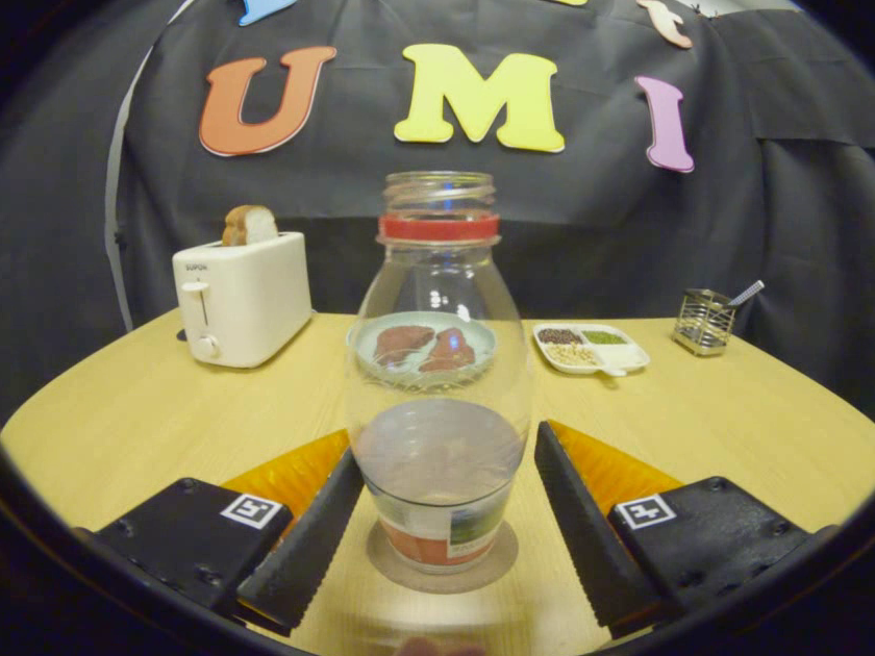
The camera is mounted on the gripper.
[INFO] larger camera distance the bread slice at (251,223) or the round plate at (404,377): the bread slice
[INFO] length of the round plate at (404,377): 4cm
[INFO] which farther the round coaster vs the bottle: the round coaster
